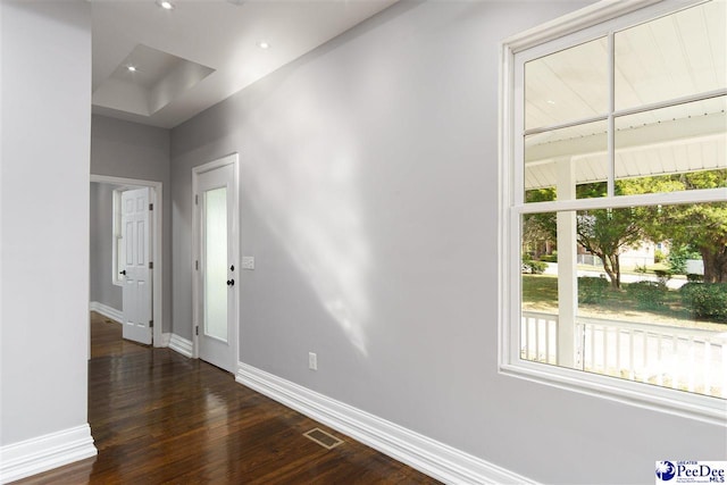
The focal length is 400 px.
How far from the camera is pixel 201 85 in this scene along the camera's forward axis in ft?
12.0

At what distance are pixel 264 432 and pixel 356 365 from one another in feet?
2.53

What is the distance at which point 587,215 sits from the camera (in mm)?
1917

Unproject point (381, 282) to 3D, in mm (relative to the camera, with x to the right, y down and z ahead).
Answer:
(113, 255, 2553)

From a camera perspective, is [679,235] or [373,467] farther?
[373,467]

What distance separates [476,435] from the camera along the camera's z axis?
208 cm

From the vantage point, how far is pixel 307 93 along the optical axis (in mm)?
3082

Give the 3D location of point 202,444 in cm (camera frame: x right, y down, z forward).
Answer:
(-102, 128, 253)

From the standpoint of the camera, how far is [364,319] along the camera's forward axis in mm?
2664

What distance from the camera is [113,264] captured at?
6.84 metres

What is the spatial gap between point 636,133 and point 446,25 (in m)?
1.14

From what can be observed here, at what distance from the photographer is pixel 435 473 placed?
2.19m

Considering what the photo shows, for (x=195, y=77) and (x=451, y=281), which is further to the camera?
(x=195, y=77)

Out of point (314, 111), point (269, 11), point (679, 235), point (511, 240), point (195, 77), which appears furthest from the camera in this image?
point (195, 77)

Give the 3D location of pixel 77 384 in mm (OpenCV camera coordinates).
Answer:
(-1731, 861, 2412)

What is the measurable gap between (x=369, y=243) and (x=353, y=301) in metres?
0.42

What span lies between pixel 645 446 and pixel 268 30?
10.2 ft

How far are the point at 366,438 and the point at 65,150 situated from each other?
2.56m

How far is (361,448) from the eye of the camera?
8.20 ft

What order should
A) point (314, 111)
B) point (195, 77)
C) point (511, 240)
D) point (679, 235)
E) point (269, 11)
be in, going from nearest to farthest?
1. point (679, 235)
2. point (511, 240)
3. point (269, 11)
4. point (314, 111)
5. point (195, 77)

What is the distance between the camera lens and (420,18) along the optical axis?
233cm

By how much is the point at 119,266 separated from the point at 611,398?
731 centimetres

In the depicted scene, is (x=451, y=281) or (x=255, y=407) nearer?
(x=451, y=281)
